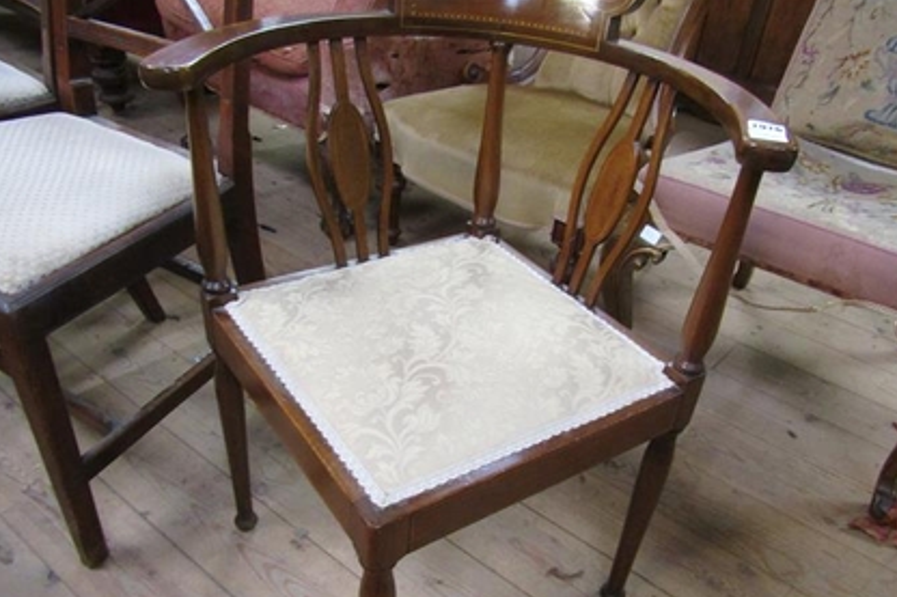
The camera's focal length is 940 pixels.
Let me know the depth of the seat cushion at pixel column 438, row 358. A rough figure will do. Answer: Roughly 1.05 m from the viewpoint.
